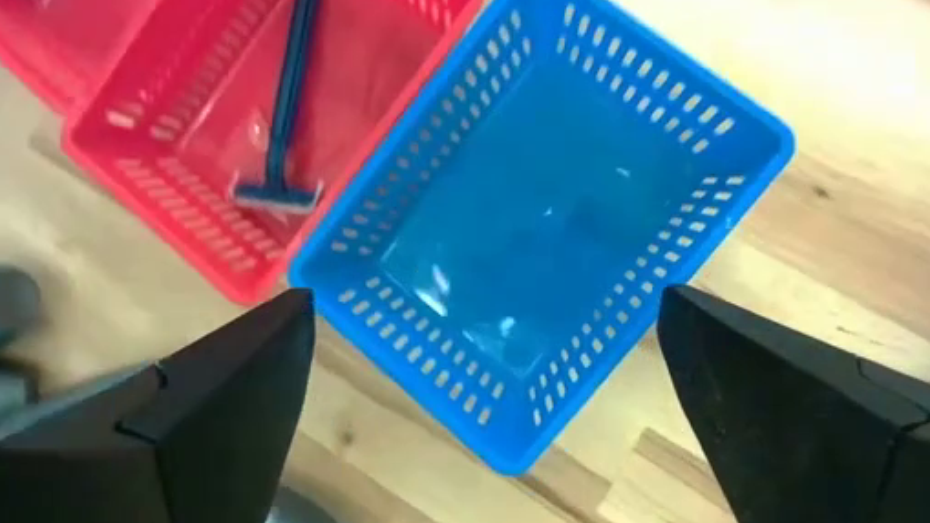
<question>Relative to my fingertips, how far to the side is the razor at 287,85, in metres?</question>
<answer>Left by 0.083 metres.</answer>
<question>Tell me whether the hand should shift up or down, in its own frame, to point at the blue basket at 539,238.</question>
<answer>Down.</answer>
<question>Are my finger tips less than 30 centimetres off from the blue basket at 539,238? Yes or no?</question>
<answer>Yes.</answer>
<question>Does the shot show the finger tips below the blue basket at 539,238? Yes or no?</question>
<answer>Yes.</answer>
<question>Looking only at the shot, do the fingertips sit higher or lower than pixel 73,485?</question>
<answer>Higher.</answer>
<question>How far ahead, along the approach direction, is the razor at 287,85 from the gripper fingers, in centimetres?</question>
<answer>17.8 centimetres.</answer>
